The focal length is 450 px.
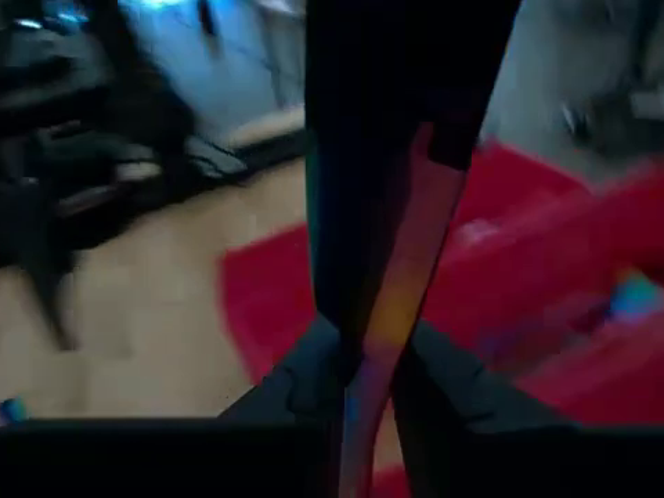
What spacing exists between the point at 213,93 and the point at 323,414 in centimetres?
347.1

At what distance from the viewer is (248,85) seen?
3255mm

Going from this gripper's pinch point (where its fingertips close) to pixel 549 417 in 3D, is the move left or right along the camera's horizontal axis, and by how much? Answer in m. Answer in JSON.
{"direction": "right", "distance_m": 0.021}

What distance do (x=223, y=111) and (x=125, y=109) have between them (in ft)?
8.644

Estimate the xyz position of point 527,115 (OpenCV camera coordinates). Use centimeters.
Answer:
(110.5, -75.4, 256.2)

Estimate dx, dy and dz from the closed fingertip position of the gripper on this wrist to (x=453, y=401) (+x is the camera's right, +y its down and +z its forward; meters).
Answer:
(0.009, 0.003, -0.046)

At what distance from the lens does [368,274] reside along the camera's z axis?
2.71 inches

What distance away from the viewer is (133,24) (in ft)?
1.615

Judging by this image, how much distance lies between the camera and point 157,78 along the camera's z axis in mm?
524

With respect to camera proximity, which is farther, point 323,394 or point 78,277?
point 78,277

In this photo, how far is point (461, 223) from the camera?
455 mm

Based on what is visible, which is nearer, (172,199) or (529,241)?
(529,241)

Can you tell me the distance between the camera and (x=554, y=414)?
60 mm

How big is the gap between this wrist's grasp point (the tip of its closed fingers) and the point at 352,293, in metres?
0.039

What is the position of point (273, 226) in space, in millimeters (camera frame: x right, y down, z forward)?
(-71, -27, 541)

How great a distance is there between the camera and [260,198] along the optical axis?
1.939 feet

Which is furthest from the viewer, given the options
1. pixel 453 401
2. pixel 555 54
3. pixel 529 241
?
pixel 555 54

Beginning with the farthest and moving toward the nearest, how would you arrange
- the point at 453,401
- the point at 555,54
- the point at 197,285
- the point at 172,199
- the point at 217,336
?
1. the point at 555,54
2. the point at 172,199
3. the point at 197,285
4. the point at 217,336
5. the point at 453,401

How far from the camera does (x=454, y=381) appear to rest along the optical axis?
69mm

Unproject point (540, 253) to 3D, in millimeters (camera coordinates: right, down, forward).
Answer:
(158, 4, 345)

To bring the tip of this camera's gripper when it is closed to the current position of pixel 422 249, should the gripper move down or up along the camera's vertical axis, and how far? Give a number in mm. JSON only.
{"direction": "up", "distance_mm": 19}

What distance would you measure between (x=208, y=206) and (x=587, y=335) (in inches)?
17.73

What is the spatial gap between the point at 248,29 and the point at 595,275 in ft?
13.293

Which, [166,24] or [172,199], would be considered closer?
[172,199]

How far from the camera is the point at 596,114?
233.7 centimetres

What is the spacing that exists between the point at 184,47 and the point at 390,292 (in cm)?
439.6

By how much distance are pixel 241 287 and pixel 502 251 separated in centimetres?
20.1
